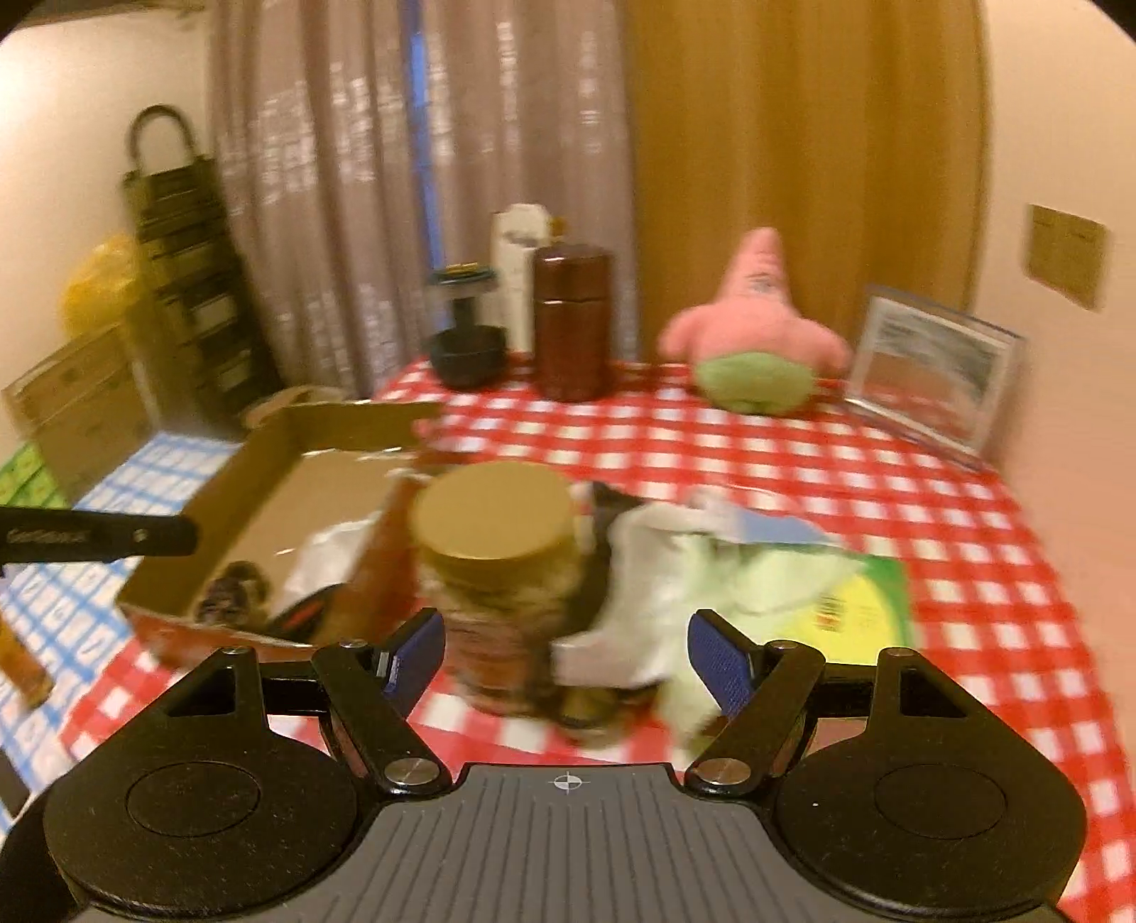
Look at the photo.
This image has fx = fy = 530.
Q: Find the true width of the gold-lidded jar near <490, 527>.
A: 8.6 cm
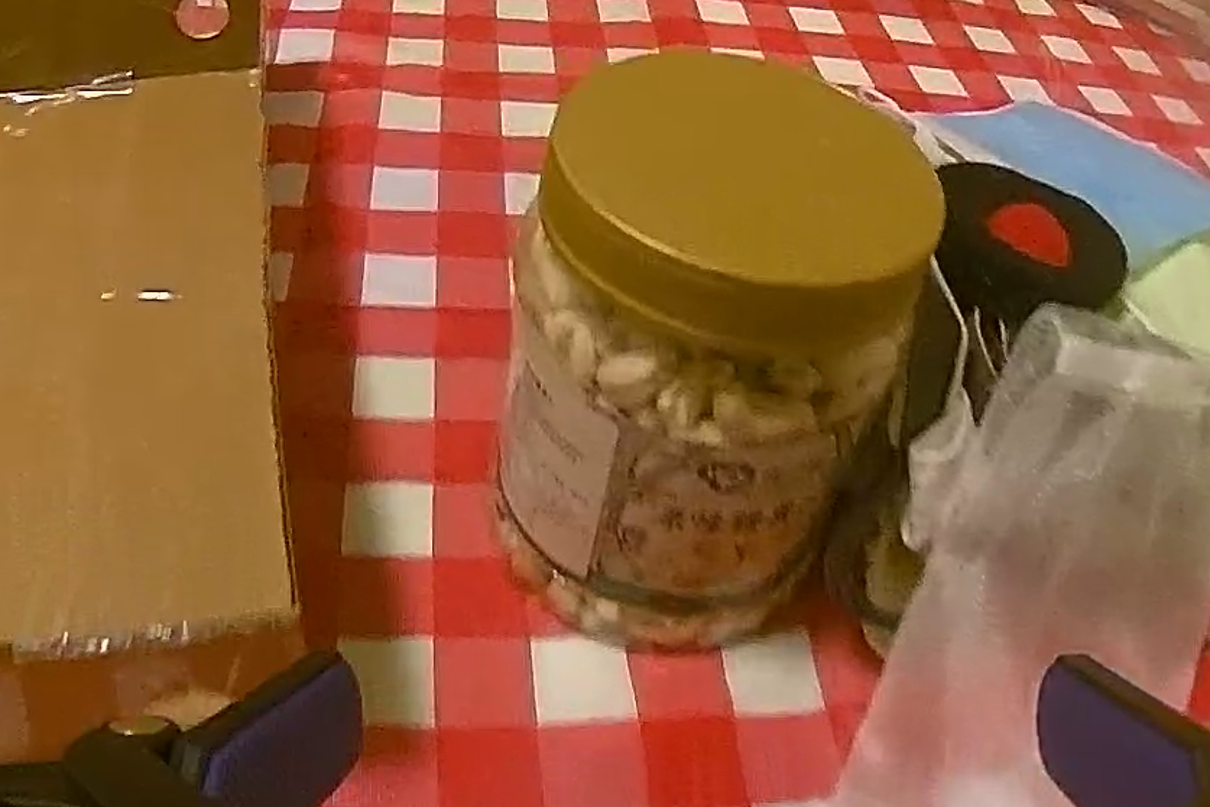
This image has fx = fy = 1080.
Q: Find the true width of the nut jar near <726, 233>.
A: 9.0 cm
